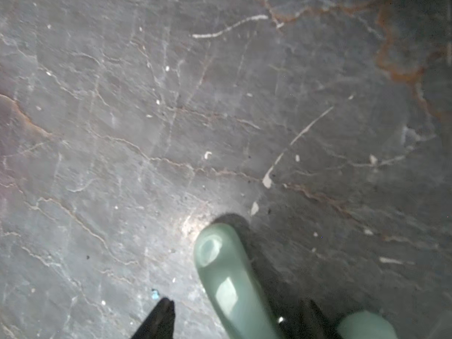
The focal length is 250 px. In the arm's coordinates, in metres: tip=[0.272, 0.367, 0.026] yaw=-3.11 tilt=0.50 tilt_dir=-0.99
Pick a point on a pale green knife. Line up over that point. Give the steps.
Pale green knife: at (223, 272)
Where the gripper would land: (243, 303)
Offset right in the image ≈ -0.009 m
Offset up in the image ≈ 0.010 m
Image right, in the arm's axes = (cos(yaw), sin(yaw)) = (cos(-3.11), sin(-3.11)) = (-1.000, -0.032)
Image up, in the arm's axes = (-sin(yaw), cos(yaw)) = (0.032, -1.000)
Move = offset right × image right + offset up × image up = -0.009 × (-1.000, -0.032) + 0.010 × (0.032, -1.000) = (0.009, -0.010) m
Goal = tip + move = (0.272, 0.367) + (0.009, -0.010) = (0.281, 0.357) m
Length of the move = √(0.009² + (-0.010)²) = 0.013 m
Lined up before moving (within 0.02 m)? 0.013 < 0.02, so yes
